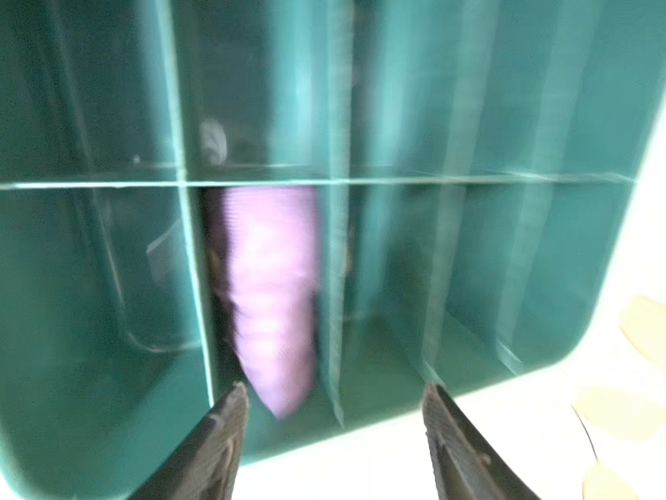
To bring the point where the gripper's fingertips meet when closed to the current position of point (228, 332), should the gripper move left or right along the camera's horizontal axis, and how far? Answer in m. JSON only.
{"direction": "left", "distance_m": 0.054}

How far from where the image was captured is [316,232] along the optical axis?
0.463 ft

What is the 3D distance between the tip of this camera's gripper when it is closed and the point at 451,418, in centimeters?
3.8

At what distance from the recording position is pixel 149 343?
0.598 ft

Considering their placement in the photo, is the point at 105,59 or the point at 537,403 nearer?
the point at 105,59

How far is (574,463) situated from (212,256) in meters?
0.56

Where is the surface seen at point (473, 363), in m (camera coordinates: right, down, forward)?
(0.092, 0.069, 0.185)

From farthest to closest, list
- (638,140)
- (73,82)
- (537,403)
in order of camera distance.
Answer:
(537,403)
(638,140)
(73,82)

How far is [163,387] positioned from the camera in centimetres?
16.1

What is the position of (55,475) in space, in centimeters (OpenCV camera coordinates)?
(-10.6, 8.1, 11.0)

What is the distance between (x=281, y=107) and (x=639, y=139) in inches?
8.02

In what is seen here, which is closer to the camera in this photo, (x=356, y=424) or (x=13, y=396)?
(x=13, y=396)

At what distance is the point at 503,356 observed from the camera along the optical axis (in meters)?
0.19

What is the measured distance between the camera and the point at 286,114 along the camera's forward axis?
167mm

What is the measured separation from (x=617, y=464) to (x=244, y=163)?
552 mm

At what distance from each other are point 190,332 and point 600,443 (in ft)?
1.73

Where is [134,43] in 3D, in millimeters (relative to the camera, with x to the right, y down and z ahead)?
(-97, -94, 135)

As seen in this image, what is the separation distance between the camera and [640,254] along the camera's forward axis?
36.0cm

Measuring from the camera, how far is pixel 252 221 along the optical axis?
12.7 centimetres

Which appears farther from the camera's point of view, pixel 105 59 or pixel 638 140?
pixel 638 140

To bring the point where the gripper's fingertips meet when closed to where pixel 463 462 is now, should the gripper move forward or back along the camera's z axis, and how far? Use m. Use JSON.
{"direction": "back", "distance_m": 0.026}

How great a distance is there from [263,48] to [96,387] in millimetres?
187

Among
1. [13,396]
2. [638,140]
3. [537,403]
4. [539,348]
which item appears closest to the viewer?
[13,396]

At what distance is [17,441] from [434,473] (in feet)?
0.47

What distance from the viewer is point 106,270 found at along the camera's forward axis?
0.16m

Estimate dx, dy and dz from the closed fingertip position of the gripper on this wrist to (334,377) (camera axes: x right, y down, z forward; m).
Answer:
(0.002, 0.017, 0.061)

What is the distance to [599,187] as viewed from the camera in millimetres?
174
